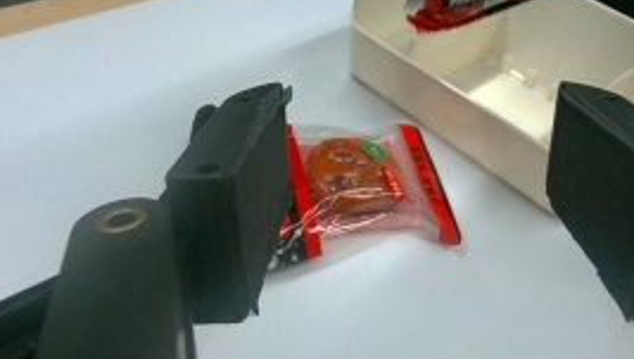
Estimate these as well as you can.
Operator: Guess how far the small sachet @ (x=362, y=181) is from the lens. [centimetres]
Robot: Around 30.4 centimetres
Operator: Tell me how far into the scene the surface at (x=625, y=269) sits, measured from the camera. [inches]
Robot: Around 3.1 inches
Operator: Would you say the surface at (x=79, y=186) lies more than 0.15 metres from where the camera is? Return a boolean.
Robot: True
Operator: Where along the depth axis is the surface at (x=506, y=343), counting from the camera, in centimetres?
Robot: Around 26.3 centimetres
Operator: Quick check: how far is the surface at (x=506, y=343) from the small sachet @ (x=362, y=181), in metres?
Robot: Around 0.118 metres
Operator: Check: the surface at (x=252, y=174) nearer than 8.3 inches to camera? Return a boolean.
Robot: True
